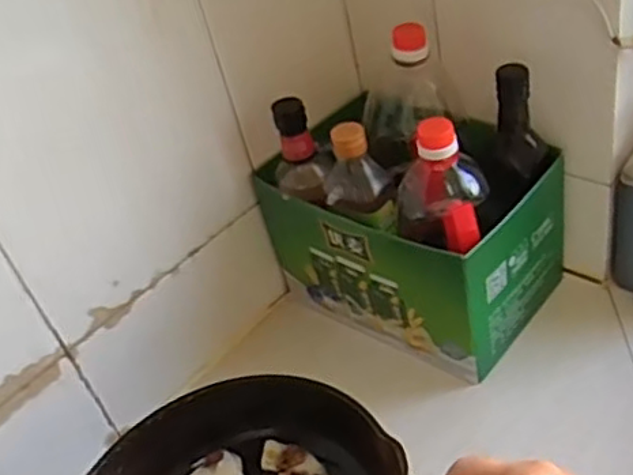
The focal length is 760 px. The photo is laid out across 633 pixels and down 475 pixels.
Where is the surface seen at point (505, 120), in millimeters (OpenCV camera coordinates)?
(180, -111, 701)

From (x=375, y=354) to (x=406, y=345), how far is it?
4.3 centimetres

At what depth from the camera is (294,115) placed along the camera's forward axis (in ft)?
2.439

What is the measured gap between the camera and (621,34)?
2.067ft

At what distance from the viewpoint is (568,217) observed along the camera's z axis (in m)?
0.783

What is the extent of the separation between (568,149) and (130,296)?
441mm

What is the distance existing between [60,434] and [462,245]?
39.9 centimetres

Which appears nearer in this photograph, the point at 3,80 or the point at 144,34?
the point at 3,80

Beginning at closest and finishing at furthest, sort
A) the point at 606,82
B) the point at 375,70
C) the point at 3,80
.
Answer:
the point at 3,80 < the point at 606,82 < the point at 375,70

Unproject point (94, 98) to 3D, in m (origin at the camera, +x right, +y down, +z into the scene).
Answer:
(-0.174, -0.112, 0.662)

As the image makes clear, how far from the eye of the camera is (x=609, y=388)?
2.290ft

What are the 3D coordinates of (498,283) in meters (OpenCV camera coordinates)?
(0.174, 0.044, 0.698)

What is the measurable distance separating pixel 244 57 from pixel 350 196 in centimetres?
28.6

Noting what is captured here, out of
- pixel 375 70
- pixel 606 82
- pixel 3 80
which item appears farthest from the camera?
pixel 375 70

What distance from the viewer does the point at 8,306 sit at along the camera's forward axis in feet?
2.167

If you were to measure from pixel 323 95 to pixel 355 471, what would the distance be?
46.7 cm

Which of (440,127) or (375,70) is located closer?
(440,127)

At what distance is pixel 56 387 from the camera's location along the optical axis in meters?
0.713

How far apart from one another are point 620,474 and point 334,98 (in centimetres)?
52.2

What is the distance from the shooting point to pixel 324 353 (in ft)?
2.674

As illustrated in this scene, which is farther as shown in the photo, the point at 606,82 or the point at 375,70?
the point at 375,70

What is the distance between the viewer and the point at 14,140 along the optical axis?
627mm

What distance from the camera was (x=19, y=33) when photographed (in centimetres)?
60.4
